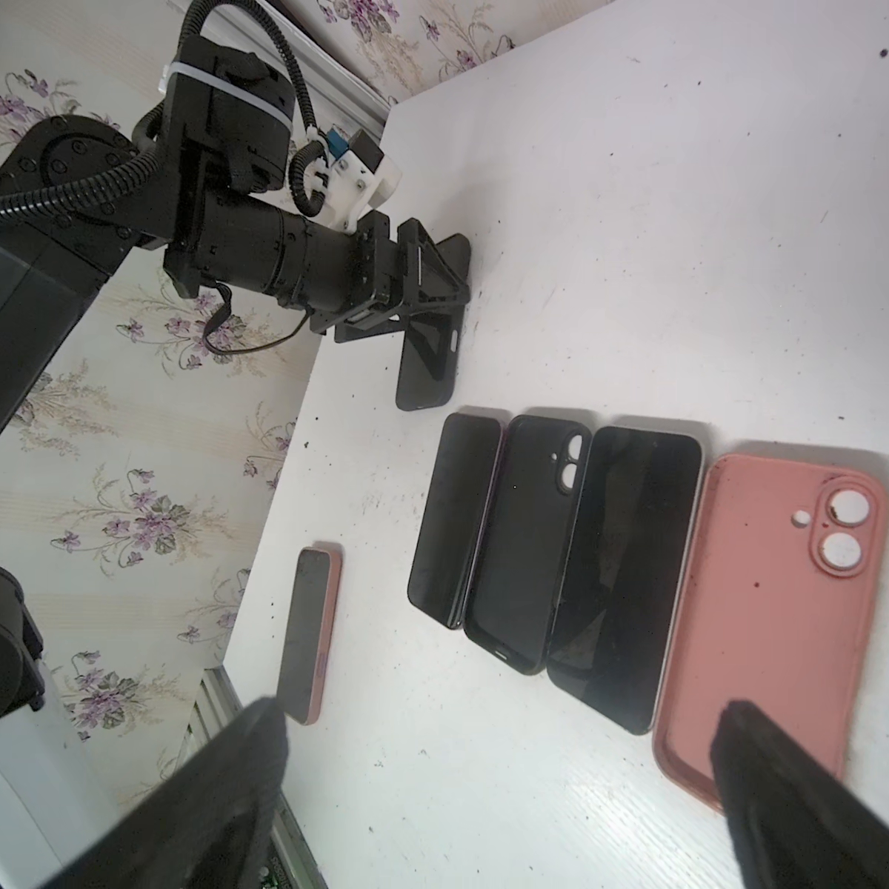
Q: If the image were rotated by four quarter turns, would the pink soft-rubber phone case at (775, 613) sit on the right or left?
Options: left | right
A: right
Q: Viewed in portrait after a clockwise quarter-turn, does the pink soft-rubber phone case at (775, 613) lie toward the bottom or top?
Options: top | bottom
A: bottom
